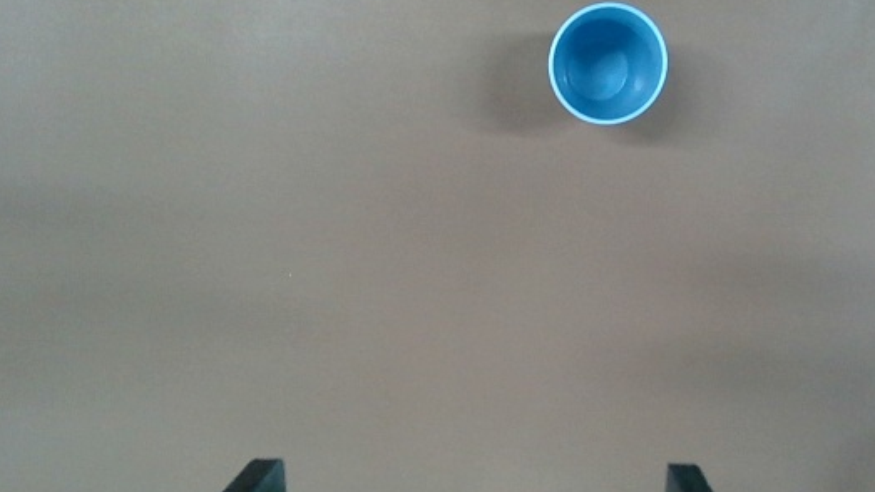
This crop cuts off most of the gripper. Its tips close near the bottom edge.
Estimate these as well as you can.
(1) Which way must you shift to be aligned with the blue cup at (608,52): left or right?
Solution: I'd say right.
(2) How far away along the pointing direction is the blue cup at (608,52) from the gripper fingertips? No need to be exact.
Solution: The blue cup at (608,52): 39 cm.
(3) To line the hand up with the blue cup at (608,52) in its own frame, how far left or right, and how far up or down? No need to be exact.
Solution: Move 8 cm to the right and 17 cm up.
